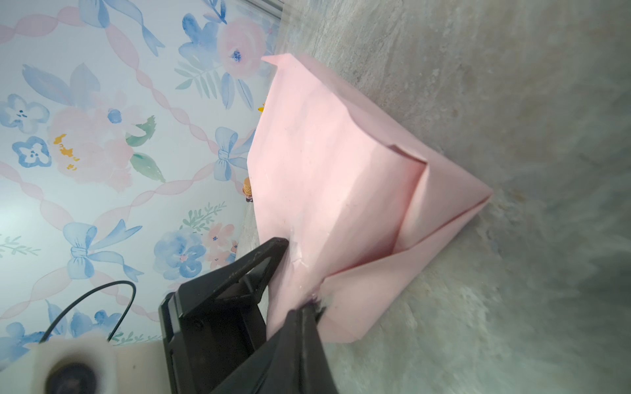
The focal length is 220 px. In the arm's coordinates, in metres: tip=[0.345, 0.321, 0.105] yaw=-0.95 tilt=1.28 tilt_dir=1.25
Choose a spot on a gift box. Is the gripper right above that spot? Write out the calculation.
Gift box: pixel (369, 201)
Spot straight below the gripper: (431, 316)
Gap right in the picture: about 0.039 m (measured in the arm's xy plane; from this camera angle, the point appears left of the landing spot)
Gap up in the picture: about 0.041 m
Picture right, in the arm's axes = (cos(yaw), sin(yaw)) = (cos(-0.95), sin(-0.95)) = (0.582, -0.813)
Picture up, in the arm's axes = (-sin(yaw), cos(yaw)) = (0.813, 0.582)
Move = gap right * picture right + gap up * picture up = 0.039 * (0.582, -0.813) + 0.041 * (0.813, 0.582) = (0.056, -0.008) m
New position = tip + move = (0.345, 0.321) + (0.056, -0.008) = (0.401, 0.313) m
Distance to move = sqrt(0.056^2 + (-0.008)^2) = 0.057 m
Lined up (within 0.02 m)? 0.057 >= 0.02, so no
